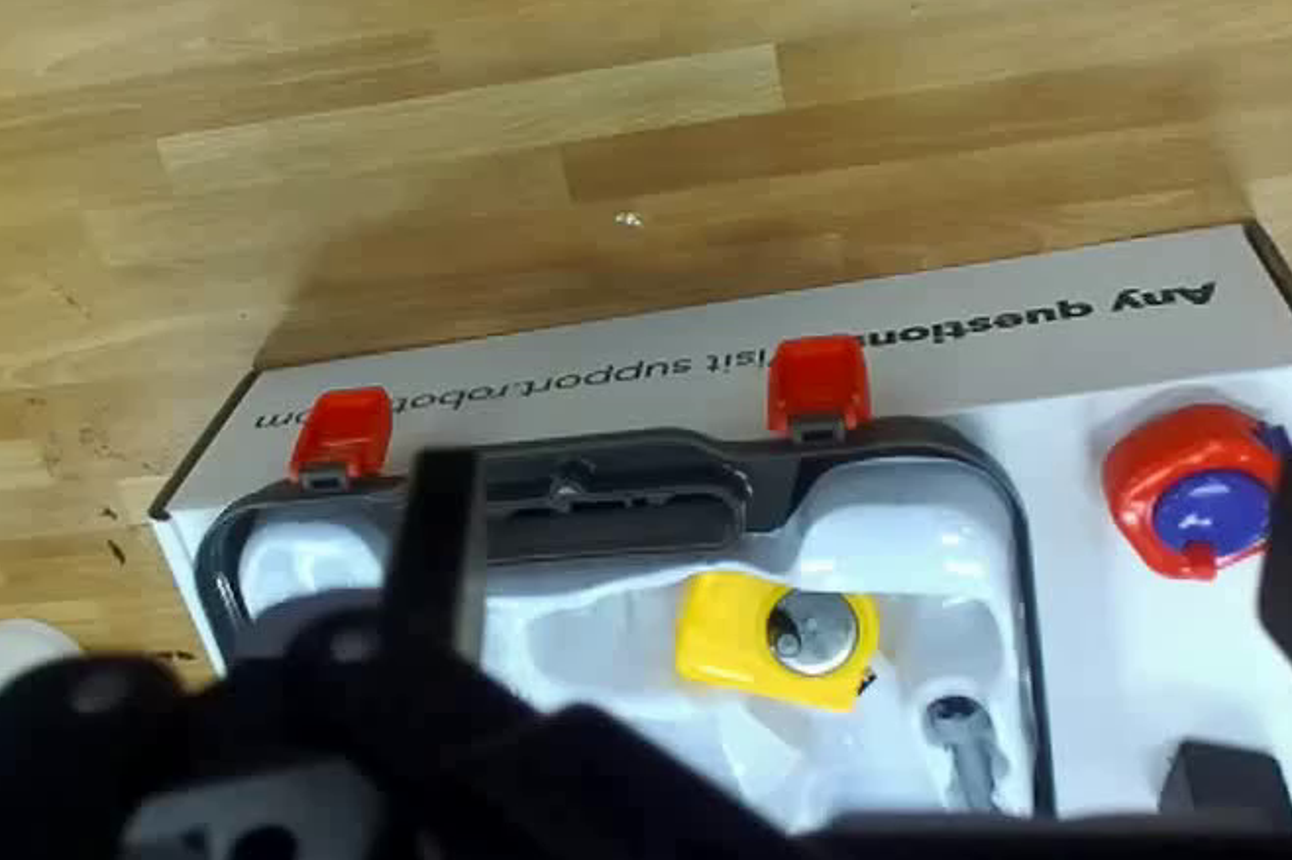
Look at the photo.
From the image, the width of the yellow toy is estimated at 0.039 m.
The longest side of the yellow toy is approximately 0.067 m.
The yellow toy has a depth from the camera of 0.475 m.
